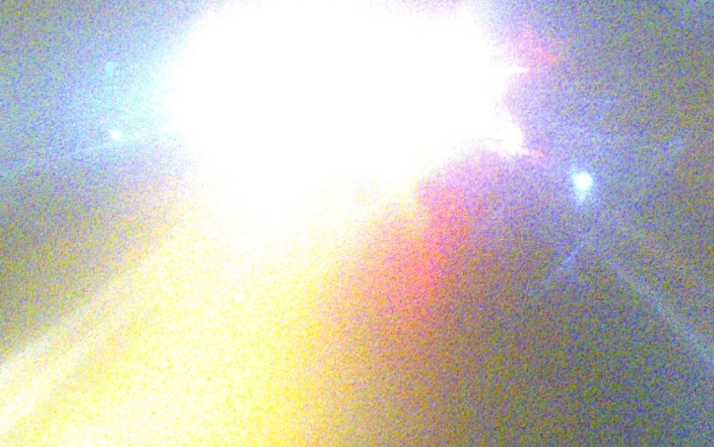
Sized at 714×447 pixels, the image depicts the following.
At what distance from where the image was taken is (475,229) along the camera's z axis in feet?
122

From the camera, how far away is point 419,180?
37.3 meters

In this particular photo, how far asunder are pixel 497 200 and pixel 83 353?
21925 mm

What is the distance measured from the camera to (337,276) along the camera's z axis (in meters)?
37.3

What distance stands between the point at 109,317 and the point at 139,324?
0.84m

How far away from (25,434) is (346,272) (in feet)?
81.2

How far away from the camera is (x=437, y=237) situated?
37330 mm

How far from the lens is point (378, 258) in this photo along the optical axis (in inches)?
1473

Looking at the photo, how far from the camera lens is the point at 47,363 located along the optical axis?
50.9ft

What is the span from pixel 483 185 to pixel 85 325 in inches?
771

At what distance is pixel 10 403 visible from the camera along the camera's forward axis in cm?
1380

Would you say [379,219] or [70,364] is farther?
[379,219]

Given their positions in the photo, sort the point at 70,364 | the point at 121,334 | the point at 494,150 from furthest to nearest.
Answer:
the point at 494,150
the point at 121,334
the point at 70,364

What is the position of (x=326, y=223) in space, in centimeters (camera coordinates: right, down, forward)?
(-36, -1, 3747)

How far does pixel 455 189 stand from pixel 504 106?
115cm

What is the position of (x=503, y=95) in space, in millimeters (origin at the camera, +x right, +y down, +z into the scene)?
(1751, -1522, 37302)

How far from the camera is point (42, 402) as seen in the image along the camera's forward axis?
1416 centimetres

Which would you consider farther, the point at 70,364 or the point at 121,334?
the point at 121,334

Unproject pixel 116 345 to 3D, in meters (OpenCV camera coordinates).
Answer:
(-1.29, 0.64, 16.76)

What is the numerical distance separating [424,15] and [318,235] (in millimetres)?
2896

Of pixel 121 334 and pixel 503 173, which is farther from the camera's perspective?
pixel 503 173

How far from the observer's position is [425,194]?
3729cm

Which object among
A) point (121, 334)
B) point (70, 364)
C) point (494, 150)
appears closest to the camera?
point (70, 364)
